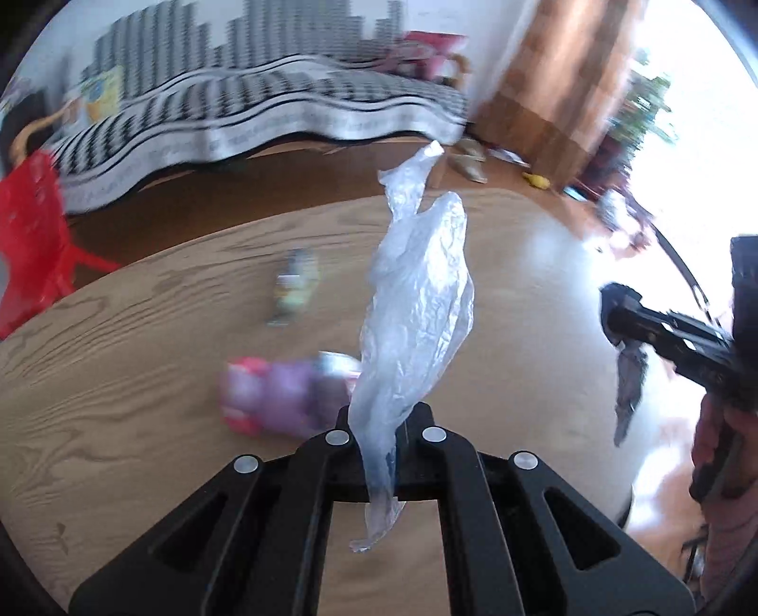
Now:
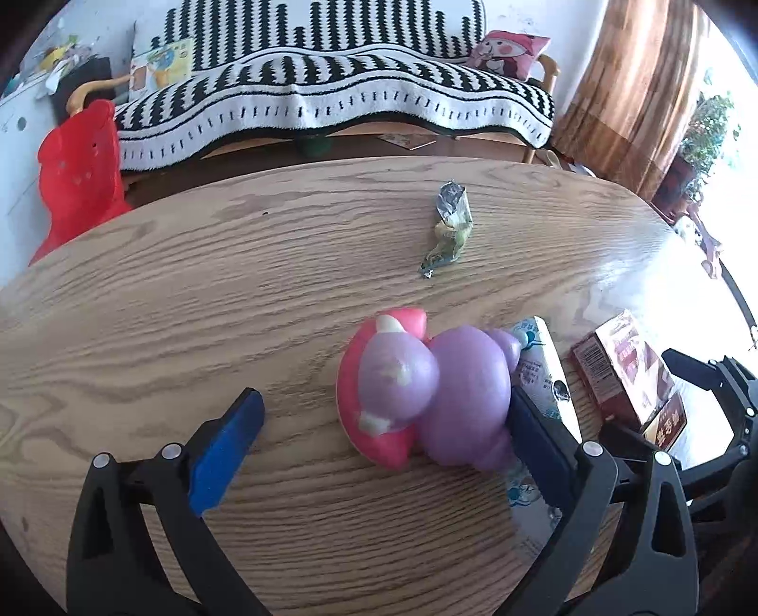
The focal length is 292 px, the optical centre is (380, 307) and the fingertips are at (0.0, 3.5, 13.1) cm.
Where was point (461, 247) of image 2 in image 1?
[297, 306]
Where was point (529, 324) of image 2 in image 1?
[328, 362]
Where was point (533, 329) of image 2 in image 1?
[328, 360]
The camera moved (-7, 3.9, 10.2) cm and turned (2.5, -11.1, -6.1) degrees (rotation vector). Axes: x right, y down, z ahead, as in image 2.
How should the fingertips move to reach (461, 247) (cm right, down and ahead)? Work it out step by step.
Same point in image 1: (297, 306)
Lens distortion: small
Corrected for the turn = (297, 306) rotated by (-2.5, 11.1, 6.1) degrees = (355, 313)
Disparity in x = 355 - 461 = -106 px
Pixels from centre = 355 - 380 = -25 px
Depth = (focal length * move right - pixels from centre * move ahead) / disparity = (292 * (-7) - (-25) * 10.2) / (-106) = (-2044 - (-255)) / (-106) = -1789 / (-106) = 16.9 cm
Right of the camera ≈ 4.9 cm
Down from the camera ≈ -3.6 cm
From the fingertips = (right, down, depth) - fingertips = (4.9, -3.6, 16.9) - (0.0, 3.5, 13.1) = (4.9, -7.1, 3.8) cm
Between the fingers? no
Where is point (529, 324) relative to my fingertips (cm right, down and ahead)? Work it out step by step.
Same point in image 1: (328, 362)
Lens distortion: too large to triangulate
Depth by eye ≈ 12.4 cm
Right of the camera ≈ 7.0 cm
Down from the camera ≈ 0.8 cm
From the fingertips = (right, down, depth) - fingertips = (7.0, 0.8, 12.4) - (0.0, 3.5, 13.1) = (7.0, -2.7, -0.7) cm
Between the fingers? no
